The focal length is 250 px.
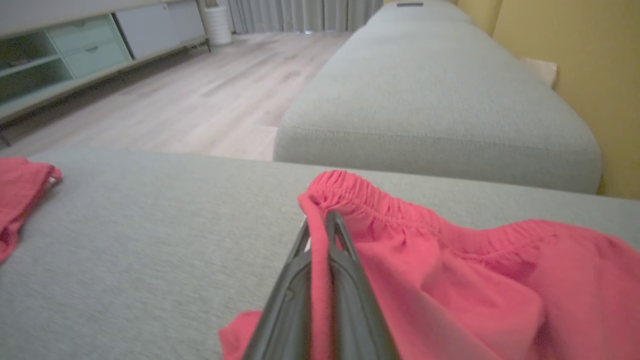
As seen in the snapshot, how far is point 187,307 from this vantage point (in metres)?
0.151

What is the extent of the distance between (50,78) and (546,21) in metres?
2.464

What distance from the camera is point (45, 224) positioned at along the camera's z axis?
0.729ft

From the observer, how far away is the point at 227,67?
81.47 inches

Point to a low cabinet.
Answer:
(75, 54)

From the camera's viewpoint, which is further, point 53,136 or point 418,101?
point 53,136

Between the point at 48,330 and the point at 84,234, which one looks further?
the point at 84,234

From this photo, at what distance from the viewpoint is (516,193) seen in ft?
0.769

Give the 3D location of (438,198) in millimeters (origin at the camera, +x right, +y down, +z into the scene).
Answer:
(109, -1, 228)

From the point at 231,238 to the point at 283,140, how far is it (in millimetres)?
308

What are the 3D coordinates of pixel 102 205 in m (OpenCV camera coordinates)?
(-0.218, 0.005, 0.240)

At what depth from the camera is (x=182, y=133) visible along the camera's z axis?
1210 millimetres

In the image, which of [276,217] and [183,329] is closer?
[183,329]

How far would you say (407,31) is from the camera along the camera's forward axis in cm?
83.6

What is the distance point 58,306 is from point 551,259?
1.023 ft

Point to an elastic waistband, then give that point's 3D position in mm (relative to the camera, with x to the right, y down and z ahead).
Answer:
(455, 236), at (87, 23, 158)

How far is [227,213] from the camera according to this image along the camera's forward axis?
21.8 centimetres

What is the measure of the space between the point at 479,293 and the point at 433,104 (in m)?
0.376

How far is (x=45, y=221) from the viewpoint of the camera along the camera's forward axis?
0.741 feet
